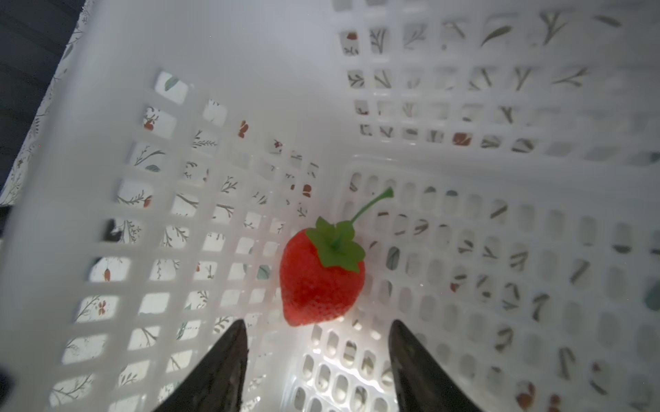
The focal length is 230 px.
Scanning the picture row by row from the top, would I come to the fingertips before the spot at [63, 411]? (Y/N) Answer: Y
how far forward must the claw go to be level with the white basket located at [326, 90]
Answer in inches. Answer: 1.9 in
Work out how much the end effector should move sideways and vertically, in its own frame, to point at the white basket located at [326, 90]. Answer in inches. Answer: right by 0.1 in; up by 3.3 in
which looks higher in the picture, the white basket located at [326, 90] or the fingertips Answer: the white basket located at [326, 90]
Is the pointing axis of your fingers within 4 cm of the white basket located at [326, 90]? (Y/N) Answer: N
